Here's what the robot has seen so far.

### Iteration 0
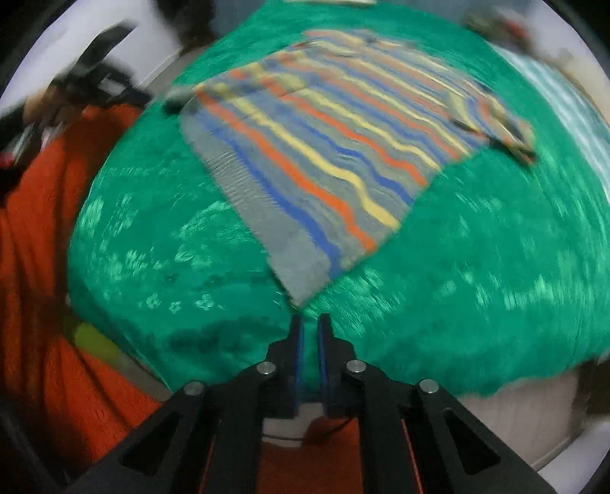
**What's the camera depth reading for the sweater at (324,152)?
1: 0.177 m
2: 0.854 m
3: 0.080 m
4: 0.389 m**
1


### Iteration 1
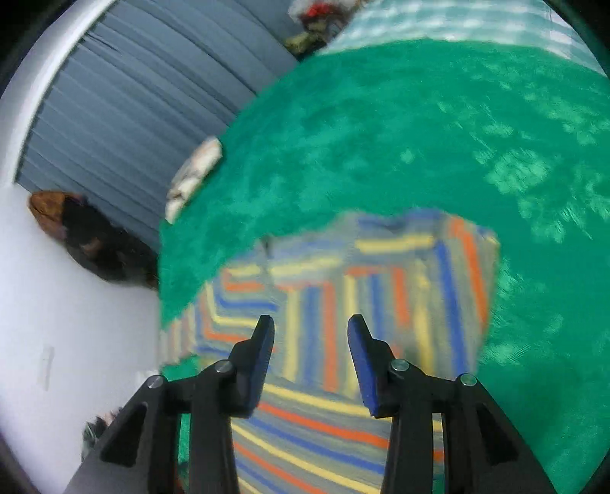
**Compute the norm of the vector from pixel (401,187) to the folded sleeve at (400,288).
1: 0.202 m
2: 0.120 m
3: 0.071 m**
2

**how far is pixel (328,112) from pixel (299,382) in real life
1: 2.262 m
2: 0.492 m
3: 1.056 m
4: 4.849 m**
2

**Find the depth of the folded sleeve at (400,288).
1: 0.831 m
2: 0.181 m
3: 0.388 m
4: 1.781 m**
2

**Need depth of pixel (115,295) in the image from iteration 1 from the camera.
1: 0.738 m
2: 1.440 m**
2

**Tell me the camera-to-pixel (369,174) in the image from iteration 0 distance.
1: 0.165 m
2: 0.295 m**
1

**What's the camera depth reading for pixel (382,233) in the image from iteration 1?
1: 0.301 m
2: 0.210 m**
2

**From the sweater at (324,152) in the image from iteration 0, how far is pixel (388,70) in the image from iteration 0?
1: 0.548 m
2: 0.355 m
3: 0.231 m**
3

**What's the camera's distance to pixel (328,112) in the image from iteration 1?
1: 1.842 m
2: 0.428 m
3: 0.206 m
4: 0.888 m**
2

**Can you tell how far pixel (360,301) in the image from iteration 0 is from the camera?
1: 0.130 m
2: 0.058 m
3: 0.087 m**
1

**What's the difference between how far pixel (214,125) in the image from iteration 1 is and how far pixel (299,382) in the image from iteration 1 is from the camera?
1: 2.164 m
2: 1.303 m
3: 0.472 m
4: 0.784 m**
2

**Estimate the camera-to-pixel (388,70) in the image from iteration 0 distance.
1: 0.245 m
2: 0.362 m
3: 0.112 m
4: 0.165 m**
1

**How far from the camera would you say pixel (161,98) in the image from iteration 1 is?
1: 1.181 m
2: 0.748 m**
1

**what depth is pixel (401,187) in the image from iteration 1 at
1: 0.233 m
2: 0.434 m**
1

